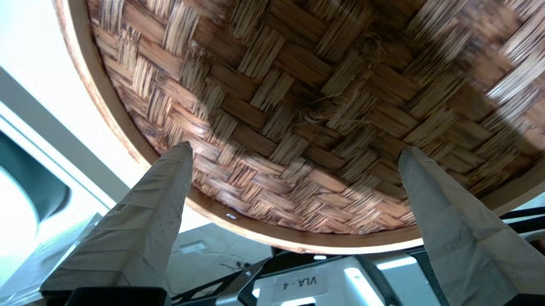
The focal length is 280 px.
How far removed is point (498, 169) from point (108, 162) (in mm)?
346

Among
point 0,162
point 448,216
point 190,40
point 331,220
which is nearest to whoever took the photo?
point 448,216

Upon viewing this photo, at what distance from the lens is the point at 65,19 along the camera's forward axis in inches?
5.22

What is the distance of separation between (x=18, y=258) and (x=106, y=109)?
46.5 cm

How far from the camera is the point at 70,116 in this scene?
0.27m

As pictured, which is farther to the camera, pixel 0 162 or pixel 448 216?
pixel 0 162

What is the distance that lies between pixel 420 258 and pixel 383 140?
0.31 meters

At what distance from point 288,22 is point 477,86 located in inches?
3.55

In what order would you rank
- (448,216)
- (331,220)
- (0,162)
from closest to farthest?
(448,216)
(331,220)
(0,162)

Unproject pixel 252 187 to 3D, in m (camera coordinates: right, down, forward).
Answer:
(-0.015, 0.021, 0.185)

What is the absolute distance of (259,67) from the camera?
13.1 cm

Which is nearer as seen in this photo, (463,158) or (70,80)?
(463,158)

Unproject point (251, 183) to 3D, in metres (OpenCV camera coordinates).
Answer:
(-0.016, 0.017, 0.182)

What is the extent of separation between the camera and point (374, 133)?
5.62 inches

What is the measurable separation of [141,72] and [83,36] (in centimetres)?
3.2

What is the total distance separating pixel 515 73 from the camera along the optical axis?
0.398 ft

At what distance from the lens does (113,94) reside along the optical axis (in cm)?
16.2

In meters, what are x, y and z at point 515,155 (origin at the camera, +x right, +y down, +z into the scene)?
(0.130, -0.001, 0.149)

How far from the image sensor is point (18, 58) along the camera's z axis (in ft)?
0.79

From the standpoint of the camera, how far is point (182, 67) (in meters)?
0.14

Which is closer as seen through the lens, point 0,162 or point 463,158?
point 463,158

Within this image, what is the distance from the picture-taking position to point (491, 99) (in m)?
0.13

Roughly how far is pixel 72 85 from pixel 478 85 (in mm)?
306
